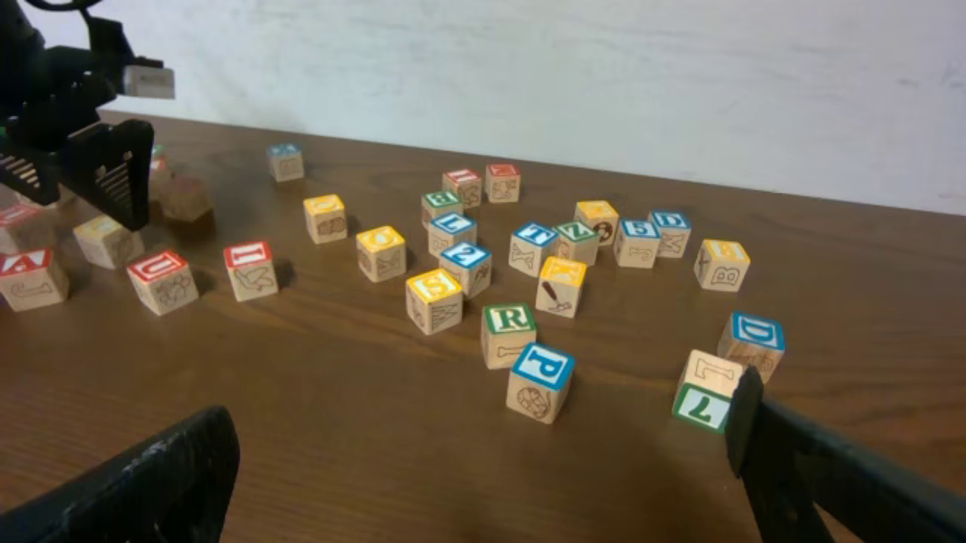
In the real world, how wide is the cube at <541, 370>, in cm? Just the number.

3.3

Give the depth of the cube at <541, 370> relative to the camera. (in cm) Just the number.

27.8

